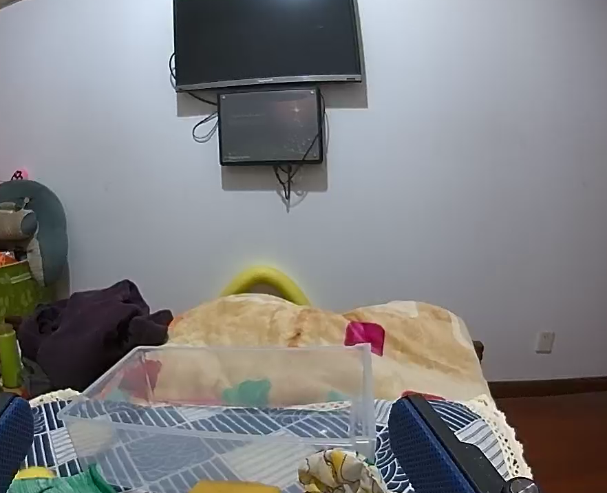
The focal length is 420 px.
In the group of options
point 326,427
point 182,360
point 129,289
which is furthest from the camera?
point 129,289

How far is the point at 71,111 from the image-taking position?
168.2cm

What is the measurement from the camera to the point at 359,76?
1.53 metres

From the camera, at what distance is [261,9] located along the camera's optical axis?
1.51 m

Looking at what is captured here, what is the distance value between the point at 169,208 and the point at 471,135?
1.29m

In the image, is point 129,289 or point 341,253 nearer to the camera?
point 129,289

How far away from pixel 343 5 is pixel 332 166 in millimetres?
657

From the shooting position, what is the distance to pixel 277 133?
157.2cm

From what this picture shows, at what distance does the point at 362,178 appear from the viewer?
1653mm

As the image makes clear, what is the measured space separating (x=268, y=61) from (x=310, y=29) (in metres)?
0.21

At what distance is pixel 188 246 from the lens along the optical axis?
1.74 m

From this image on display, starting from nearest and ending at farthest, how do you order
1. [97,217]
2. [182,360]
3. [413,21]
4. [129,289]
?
[182,360] < [129,289] < [413,21] < [97,217]

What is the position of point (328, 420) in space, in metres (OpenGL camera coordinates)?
(0.031, -0.175, -0.410)

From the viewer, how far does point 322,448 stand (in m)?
0.26

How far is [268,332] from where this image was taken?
0.88 metres

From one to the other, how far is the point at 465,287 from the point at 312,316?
1001 millimetres

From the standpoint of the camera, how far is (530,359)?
5.591ft

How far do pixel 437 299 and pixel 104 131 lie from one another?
5.222ft

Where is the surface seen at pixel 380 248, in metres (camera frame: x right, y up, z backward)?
(0.311, -0.006, -1.686)

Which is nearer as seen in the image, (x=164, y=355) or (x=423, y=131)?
(x=164, y=355)

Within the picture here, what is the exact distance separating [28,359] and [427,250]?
1451 millimetres

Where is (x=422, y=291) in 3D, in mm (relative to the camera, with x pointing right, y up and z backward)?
(495, -174, -1698)

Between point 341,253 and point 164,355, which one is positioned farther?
point 341,253
